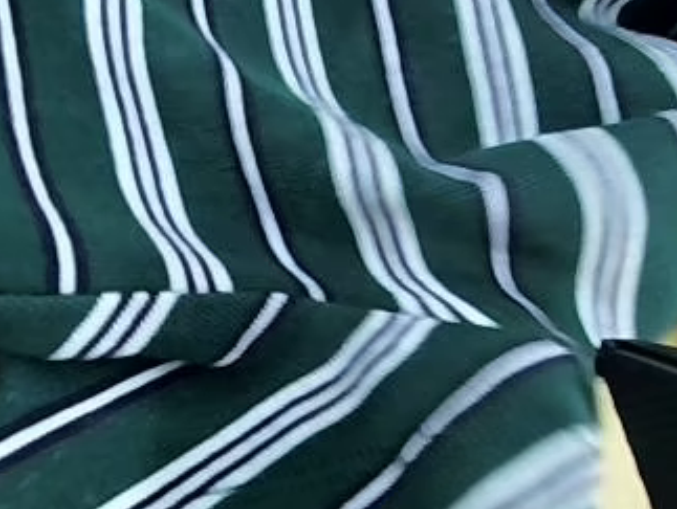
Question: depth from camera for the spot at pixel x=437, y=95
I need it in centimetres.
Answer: ~15.4 centimetres

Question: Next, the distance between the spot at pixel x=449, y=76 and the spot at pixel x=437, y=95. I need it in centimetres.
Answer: ~0.7 centimetres

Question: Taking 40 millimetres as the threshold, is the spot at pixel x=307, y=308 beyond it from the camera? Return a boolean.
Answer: true

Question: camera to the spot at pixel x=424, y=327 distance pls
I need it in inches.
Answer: ~4.5 inches

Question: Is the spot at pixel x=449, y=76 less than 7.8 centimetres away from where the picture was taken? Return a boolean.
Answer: false

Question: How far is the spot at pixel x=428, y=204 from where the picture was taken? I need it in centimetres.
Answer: ~12.9 centimetres

